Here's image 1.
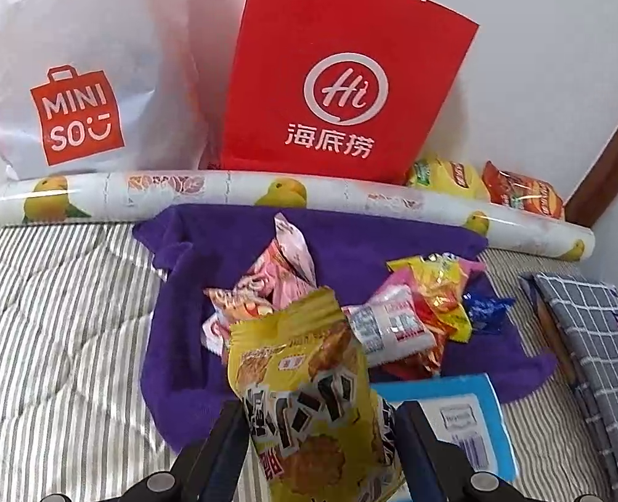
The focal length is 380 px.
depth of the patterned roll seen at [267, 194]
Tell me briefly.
378 millimetres.
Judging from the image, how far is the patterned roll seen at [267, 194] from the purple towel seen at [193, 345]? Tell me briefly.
Close to 171 millimetres.
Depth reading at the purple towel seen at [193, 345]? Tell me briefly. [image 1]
Estimated at 274 millimetres.
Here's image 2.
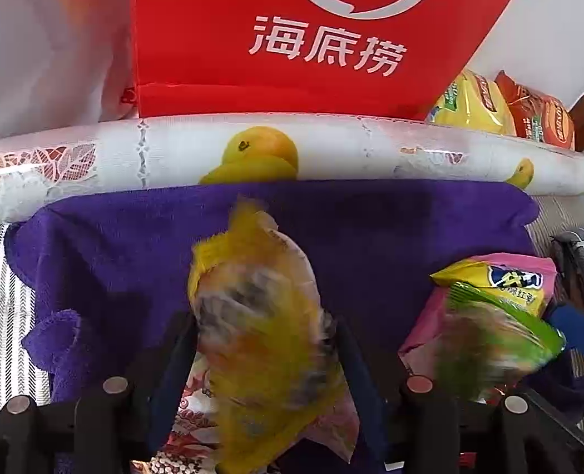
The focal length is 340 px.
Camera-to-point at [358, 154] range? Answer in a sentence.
I'd estimate 191 millimetres.
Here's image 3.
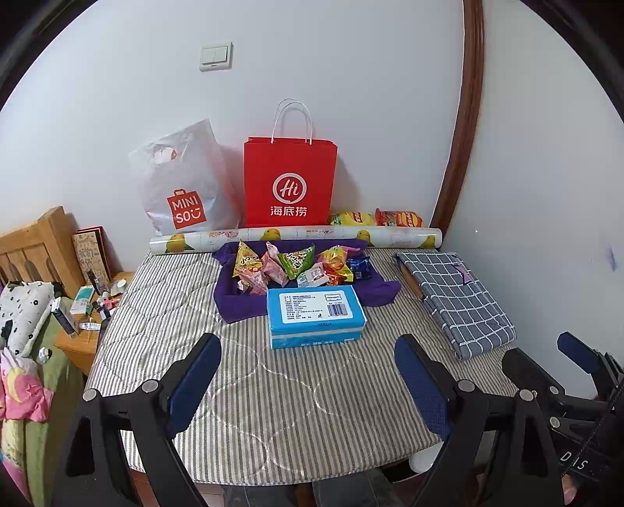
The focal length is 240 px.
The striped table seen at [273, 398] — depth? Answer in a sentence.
It's roughly 313 millimetres from the lens.
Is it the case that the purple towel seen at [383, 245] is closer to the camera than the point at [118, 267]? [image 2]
No.
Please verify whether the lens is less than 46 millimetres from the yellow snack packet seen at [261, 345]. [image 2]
No.
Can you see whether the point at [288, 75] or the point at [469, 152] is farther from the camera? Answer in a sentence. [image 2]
That's the point at [469, 152].
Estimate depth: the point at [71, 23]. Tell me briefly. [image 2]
Approximately 130 millimetres.
